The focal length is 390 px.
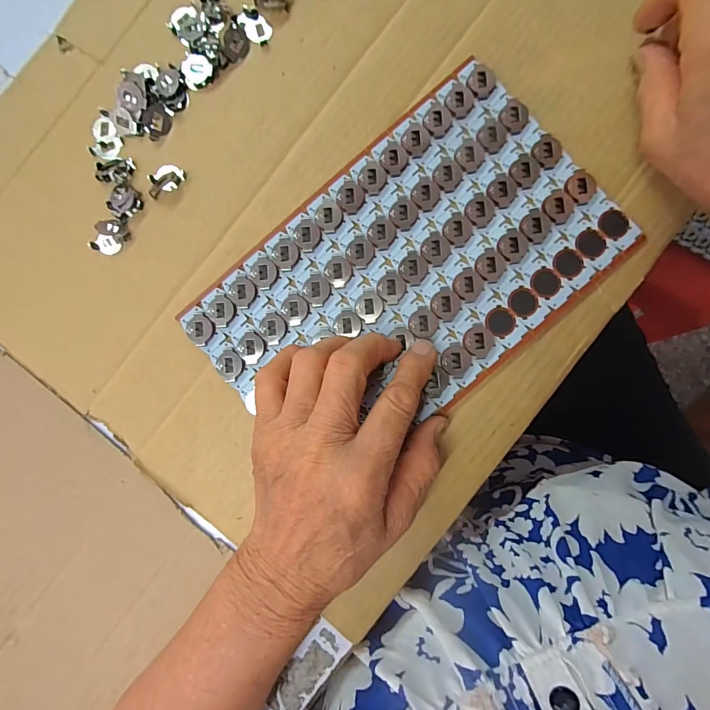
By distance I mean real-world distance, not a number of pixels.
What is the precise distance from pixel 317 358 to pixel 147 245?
153mm

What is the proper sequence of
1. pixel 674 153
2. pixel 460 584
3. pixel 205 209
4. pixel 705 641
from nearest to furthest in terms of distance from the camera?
pixel 705 641, pixel 674 153, pixel 460 584, pixel 205 209

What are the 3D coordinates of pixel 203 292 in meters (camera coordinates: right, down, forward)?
(-0.098, -0.040, 0.253)

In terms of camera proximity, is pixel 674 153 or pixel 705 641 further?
pixel 674 153

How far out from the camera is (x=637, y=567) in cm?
21.5

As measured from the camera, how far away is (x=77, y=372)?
0.259 meters

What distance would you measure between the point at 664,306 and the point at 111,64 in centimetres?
70.6

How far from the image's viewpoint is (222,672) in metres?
0.193

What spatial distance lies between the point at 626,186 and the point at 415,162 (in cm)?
13.0

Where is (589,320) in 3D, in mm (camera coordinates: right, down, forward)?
(144, -21, 240)

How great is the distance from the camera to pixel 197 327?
248mm

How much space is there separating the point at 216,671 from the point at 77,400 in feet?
0.595

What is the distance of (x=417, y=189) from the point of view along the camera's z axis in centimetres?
24.3

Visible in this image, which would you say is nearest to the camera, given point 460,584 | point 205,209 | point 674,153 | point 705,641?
point 705,641

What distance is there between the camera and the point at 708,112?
17.7 cm

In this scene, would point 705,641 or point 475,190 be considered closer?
point 705,641

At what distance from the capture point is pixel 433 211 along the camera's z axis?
0.244m

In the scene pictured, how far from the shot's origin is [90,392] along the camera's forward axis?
0.256m

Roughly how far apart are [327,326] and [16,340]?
21.2 cm

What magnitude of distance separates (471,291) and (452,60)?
150 mm

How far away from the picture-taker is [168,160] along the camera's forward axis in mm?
259

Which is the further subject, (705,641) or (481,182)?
(481,182)

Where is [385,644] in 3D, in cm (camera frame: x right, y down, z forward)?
(1.8, 17.0, 23.0)
